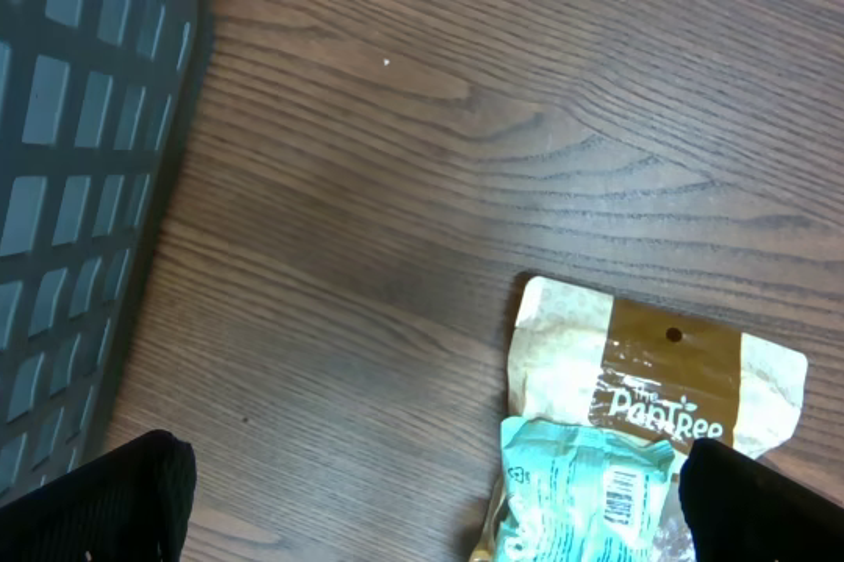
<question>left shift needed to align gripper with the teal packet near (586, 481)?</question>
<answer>No.</answer>
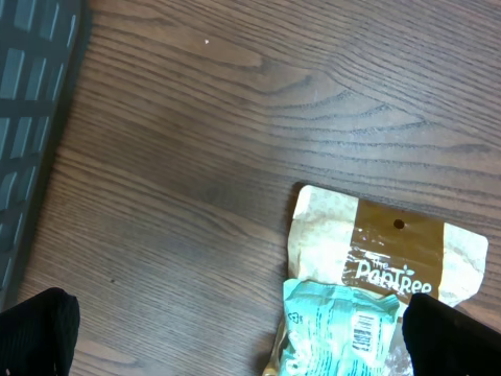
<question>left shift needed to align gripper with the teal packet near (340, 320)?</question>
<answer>No.</answer>
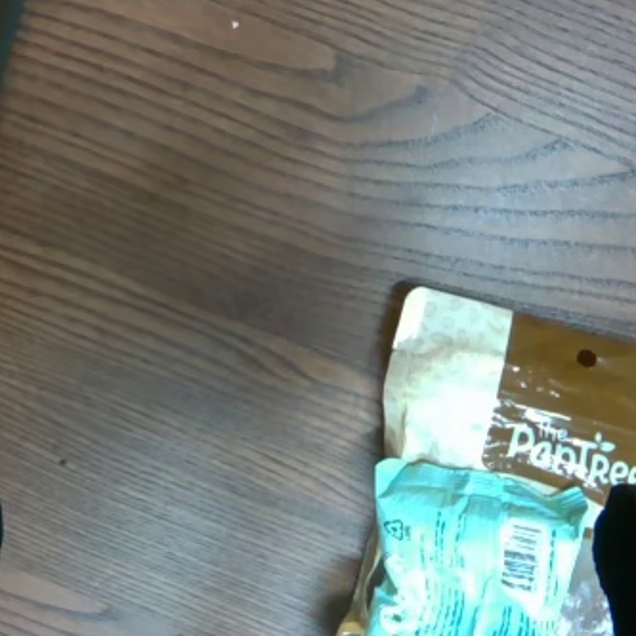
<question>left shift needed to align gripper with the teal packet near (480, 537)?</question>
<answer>No.</answer>
